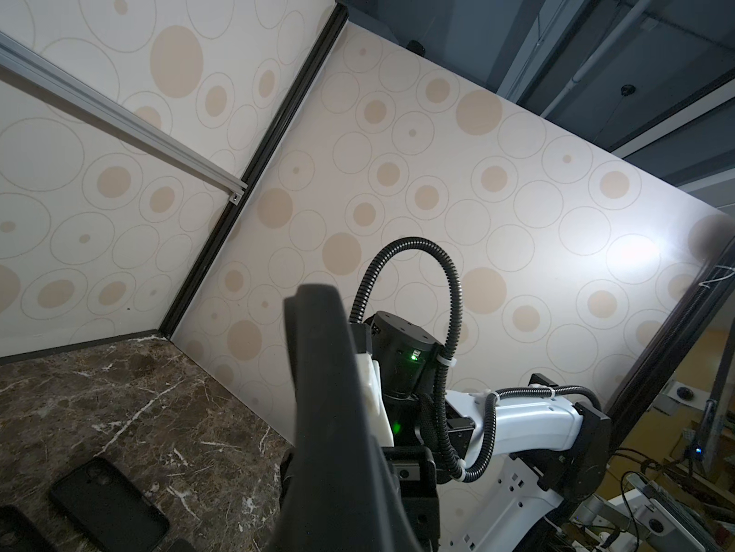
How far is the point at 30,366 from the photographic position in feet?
1.53

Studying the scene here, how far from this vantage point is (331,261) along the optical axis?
0.81 meters

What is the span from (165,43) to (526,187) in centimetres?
77.3

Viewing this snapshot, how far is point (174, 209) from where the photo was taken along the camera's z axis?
0.66 meters

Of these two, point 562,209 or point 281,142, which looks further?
point 281,142

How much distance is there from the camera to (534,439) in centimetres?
37.7

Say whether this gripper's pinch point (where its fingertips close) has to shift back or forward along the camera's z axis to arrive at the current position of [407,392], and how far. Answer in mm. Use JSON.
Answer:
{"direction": "forward", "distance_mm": 169}

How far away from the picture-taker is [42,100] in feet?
1.19

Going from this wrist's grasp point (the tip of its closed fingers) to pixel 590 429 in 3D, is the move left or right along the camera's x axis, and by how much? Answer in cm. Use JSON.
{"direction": "right", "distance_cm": 27.2}

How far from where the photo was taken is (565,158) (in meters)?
0.76

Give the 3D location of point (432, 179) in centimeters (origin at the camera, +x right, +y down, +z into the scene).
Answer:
(15.6, -22.5, 78.9)

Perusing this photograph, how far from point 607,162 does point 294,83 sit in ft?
2.53

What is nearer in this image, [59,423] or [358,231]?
[59,423]

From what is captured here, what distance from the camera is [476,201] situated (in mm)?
778

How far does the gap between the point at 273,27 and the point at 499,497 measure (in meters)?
0.90

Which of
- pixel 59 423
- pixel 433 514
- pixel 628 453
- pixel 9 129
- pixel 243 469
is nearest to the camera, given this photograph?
pixel 433 514

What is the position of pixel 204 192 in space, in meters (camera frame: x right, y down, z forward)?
(-0.398, -0.188, 0.713)

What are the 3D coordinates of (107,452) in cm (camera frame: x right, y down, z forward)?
(-40.2, 25.4, 43.7)

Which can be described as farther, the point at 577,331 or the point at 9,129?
the point at 577,331

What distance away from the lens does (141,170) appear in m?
0.54

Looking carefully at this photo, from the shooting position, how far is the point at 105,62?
0.40 m

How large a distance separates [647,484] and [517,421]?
1.826ft

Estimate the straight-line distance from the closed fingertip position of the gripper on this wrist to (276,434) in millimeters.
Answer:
733

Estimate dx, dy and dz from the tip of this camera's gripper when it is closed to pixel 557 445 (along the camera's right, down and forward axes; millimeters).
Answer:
(236, 140, 302)

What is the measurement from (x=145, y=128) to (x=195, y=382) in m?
0.52

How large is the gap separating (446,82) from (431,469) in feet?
2.72

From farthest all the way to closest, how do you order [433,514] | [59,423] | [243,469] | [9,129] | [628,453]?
[628,453]
[243,469]
[59,423]
[9,129]
[433,514]
